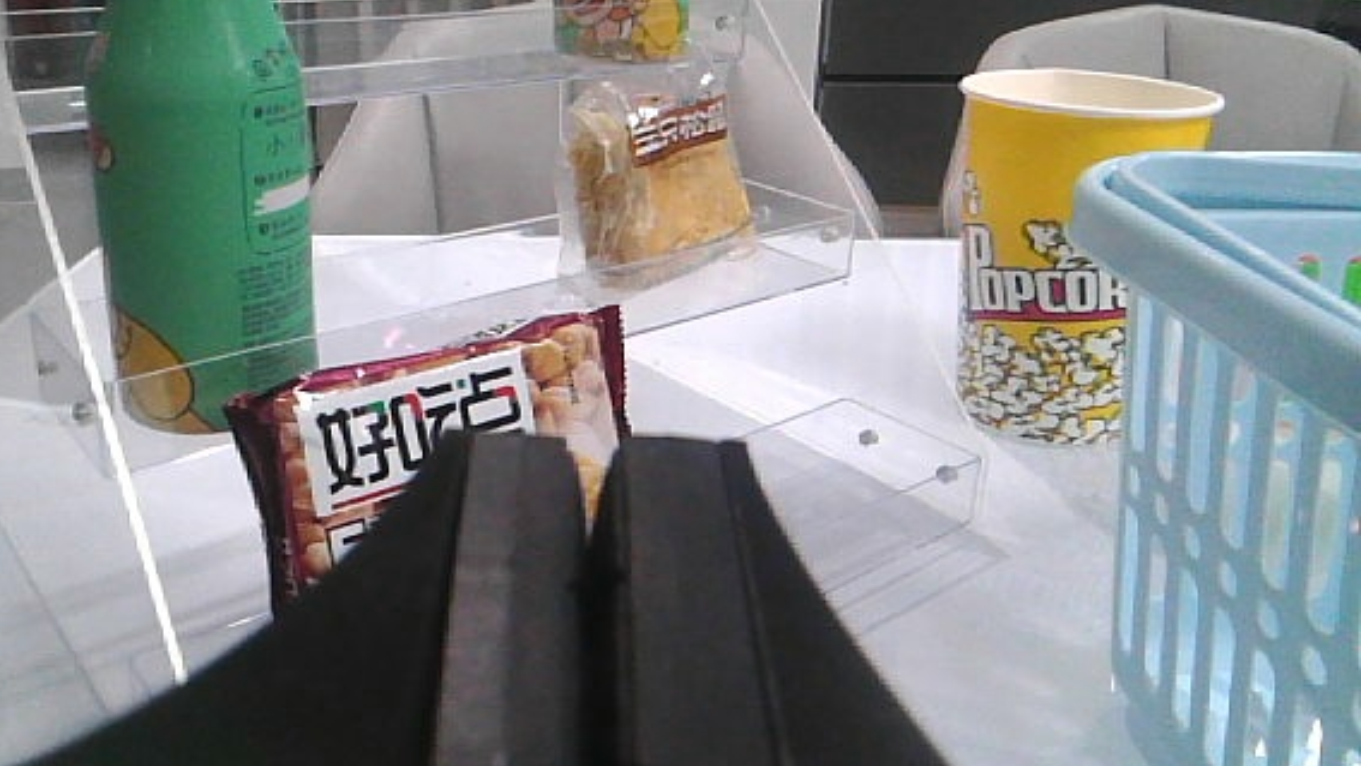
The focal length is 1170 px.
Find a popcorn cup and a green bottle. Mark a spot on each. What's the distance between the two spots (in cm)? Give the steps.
Popcorn cup: pixel (1042, 315), depth ≈ 58.5 cm
Green bottle: pixel (195, 90), depth ≈ 34.8 cm
Difference in the image plane ≈ 34.8 cm
Depth difference = 58.5 − 34.8 = 23.7 cm
Straight-line distance = √(difference in the image plane² + depth difference²) = √(34.8² + 23.7²) = 42.1 cm
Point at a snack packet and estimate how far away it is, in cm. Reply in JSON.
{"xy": [334, 443], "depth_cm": 35.2}
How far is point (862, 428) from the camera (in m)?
0.628
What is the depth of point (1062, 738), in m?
0.401
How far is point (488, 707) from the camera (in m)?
0.075
